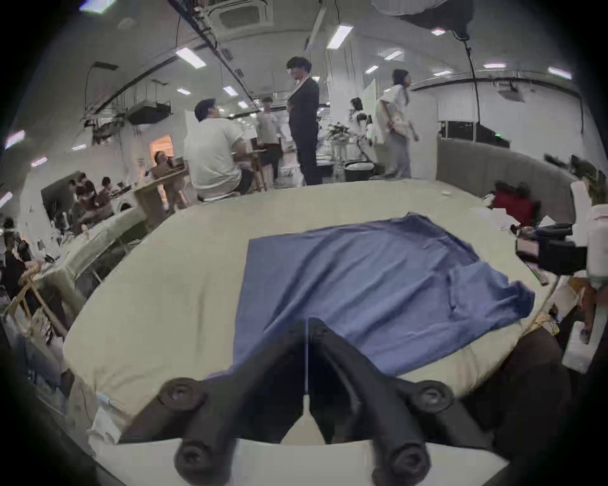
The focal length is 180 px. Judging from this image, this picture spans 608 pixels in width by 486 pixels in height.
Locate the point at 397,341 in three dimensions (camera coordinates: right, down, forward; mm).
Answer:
(141, 149, 224)

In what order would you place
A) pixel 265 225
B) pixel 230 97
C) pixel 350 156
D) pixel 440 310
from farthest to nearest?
pixel 230 97, pixel 350 156, pixel 265 225, pixel 440 310

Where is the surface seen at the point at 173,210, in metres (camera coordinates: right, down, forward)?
(-2.016, -0.505, 2.282)

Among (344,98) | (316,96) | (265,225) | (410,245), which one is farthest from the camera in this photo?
(344,98)

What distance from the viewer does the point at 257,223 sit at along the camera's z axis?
26.41 inches

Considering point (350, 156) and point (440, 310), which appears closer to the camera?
point (440, 310)

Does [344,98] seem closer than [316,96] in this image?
No

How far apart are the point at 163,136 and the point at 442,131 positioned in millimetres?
9009

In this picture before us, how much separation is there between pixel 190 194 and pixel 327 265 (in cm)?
311.8

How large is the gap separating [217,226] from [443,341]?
0.81m

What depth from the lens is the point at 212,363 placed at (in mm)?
220

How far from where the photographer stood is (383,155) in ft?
10.42

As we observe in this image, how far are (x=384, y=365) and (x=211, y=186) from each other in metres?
1.49

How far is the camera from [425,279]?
1.023 feet

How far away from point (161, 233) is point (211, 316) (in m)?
0.74

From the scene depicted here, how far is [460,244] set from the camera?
0.39m

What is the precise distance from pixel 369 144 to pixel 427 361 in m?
3.32

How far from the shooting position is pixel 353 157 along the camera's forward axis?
3.54 metres

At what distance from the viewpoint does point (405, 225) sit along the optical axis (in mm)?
493

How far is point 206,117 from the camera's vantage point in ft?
3.67

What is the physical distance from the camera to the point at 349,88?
4.22m

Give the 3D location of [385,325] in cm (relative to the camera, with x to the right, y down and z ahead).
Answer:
(13.1, 13.2, 25.5)

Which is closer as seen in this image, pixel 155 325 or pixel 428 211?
pixel 155 325
